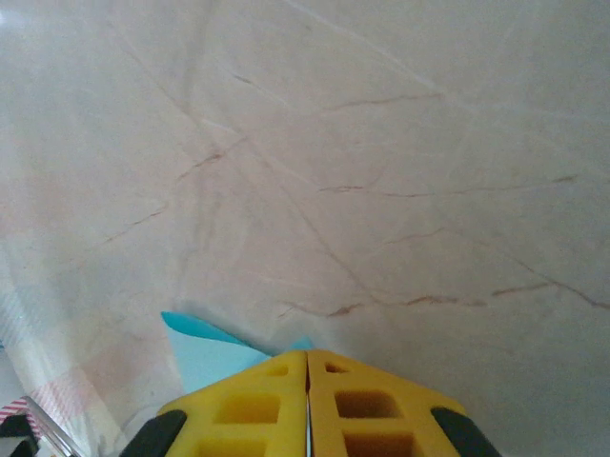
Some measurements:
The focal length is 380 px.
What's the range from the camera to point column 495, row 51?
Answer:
5.6 centimetres.
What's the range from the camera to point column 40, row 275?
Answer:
27.4 centimetres.
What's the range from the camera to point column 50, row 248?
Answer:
23.5 centimetres.
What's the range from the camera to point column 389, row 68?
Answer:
6.6 centimetres.
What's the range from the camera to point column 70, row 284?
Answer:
23.4 centimetres.
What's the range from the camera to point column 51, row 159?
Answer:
18.3 centimetres.
